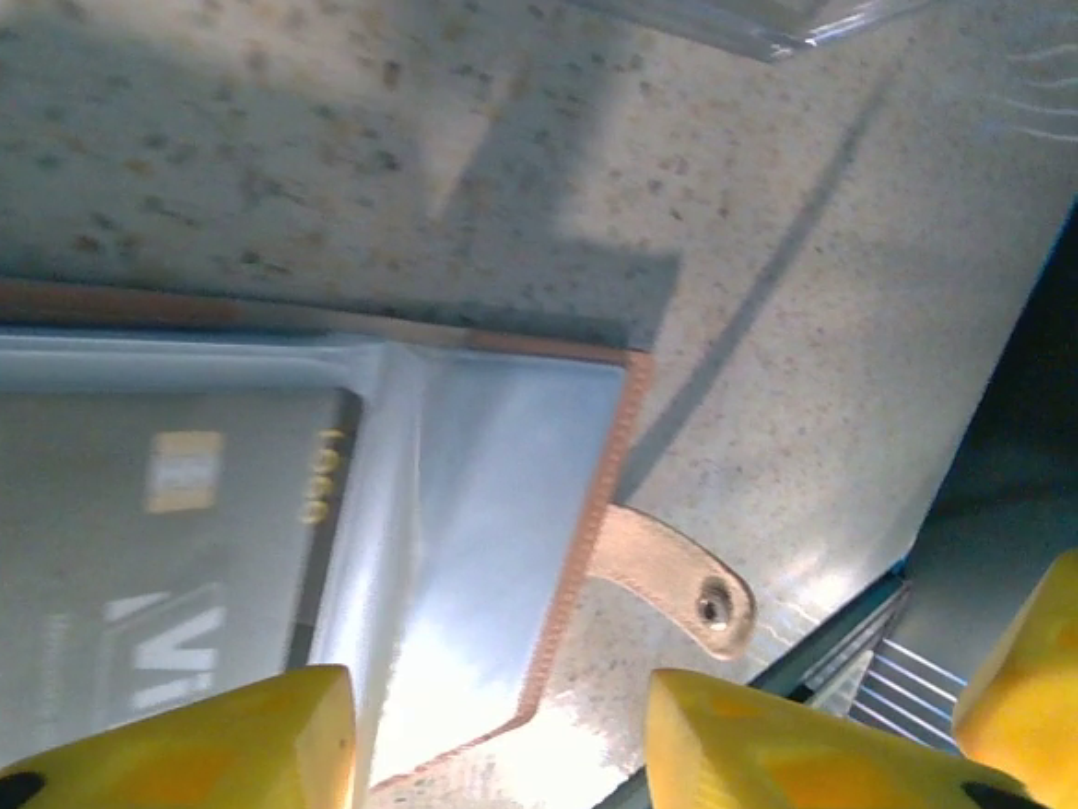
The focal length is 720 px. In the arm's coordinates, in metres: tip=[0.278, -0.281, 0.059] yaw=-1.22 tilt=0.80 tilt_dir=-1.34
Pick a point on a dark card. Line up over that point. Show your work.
Dark card: at (122, 535)
Where the gripper would land: (335, 568)
Error right in the image ≈ -0.027 m
Error up in the image ≈ 0.022 m
Image right, in the arm's axes = (cos(yaw), sin(yaw)) = (cos(-1.22), sin(-1.22)) = (0.344, -0.939)
Image up, in the arm's axes = (-sin(yaw), cos(yaw)) = (0.939, 0.344)
Move = error right · image right + error up · image up = -0.027 · (0.344, -0.939) + 0.022 · (0.939, 0.344) = (0.011, 0.033) m
Goal = tip + move = (0.278, -0.281) + (0.011, 0.033) = (0.289, -0.248) m
Length of the move = √(0.011² + 0.033²) = 0.035 m
Lined up before the move (within 0.02 m)? 0.035 ≥ 0.02, so no
